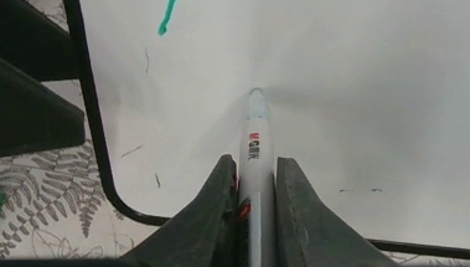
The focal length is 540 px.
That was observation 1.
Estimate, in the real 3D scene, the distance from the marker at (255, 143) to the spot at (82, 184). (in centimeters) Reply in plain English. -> ~15.5 cm
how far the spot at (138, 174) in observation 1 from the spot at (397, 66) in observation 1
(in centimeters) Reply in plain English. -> It's about 12.1 cm.
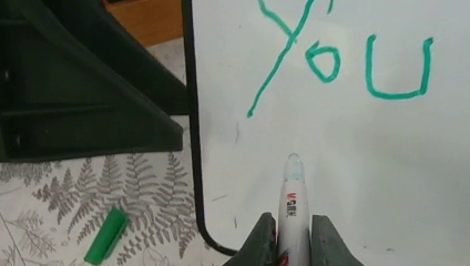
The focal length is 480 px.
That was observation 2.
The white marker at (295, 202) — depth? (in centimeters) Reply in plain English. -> About 16.0 cm from the camera.
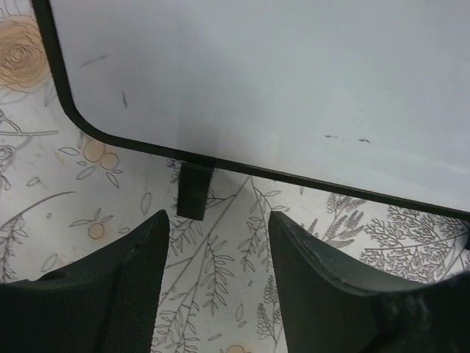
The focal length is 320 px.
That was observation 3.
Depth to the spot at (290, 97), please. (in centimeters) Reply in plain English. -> It's roughly 11.1 cm from the lens.
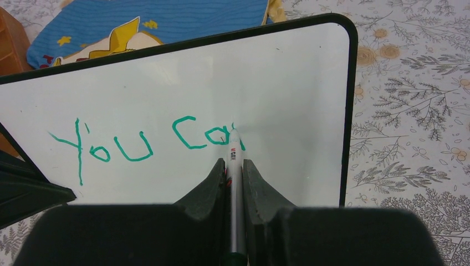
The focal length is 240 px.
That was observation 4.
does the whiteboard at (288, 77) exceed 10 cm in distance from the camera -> yes
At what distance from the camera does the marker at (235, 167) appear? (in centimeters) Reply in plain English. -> That's 13.8 cm.
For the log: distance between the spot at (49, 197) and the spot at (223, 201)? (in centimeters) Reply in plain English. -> roughly 23.7 cm
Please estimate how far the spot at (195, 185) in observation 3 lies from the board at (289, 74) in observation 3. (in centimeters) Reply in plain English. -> It's about 6.2 cm.
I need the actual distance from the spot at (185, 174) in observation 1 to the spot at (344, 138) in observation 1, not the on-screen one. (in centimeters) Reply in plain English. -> I get 7.1 cm.
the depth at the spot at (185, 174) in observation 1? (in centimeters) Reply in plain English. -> 23.5 cm.
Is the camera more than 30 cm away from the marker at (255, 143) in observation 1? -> no
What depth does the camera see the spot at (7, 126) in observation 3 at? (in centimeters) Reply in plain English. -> The camera is 16.0 cm from the spot at (7, 126) in observation 3.
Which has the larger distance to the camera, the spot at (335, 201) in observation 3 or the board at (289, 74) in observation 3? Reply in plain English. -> My answer is the spot at (335, 201) in observation 3.
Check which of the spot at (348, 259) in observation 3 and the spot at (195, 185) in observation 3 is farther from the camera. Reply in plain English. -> The spot at (195, 185) in observation 3, I'd say.
